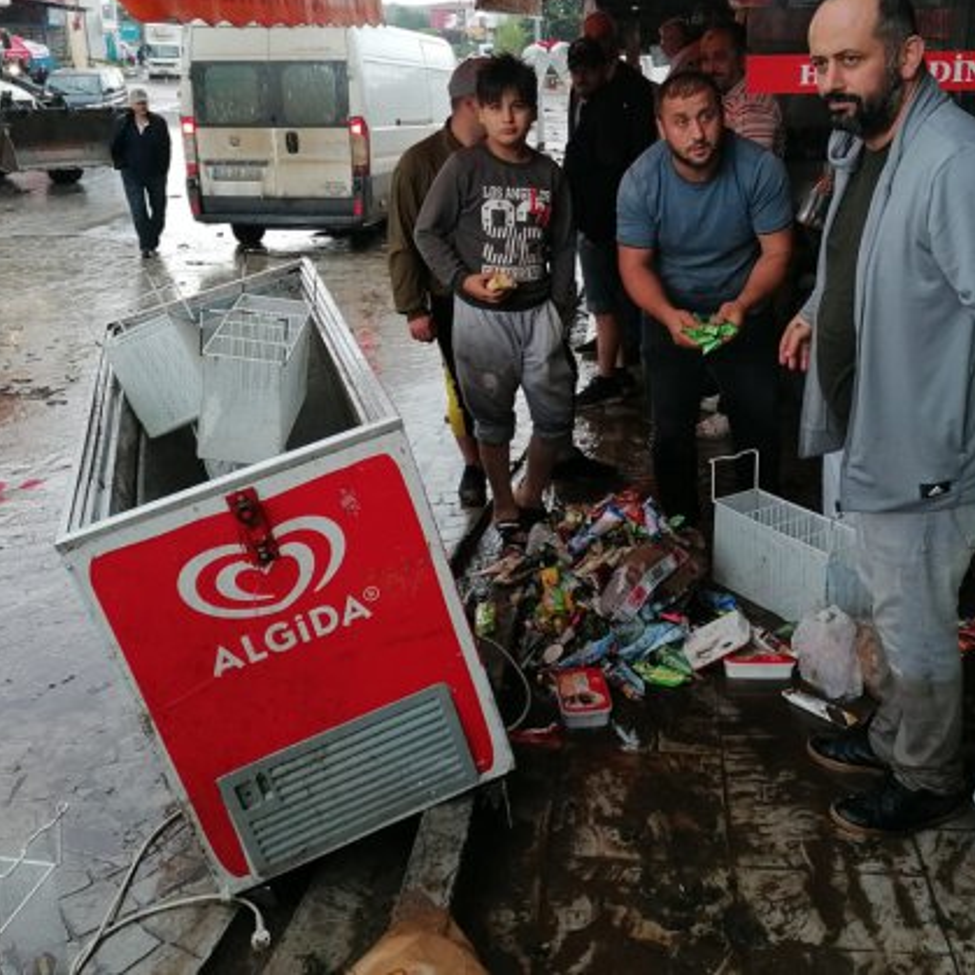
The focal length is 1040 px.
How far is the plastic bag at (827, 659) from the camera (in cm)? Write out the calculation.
Edge pixels: (829, 606), (829, 700)
Actual size ≈ 29.8 cm
Size in pixels = 700 - 606 = 94 px
Depth = focal length × actual size / size in pixels = 1040 × 29.8 / 94 = 329.7 cm
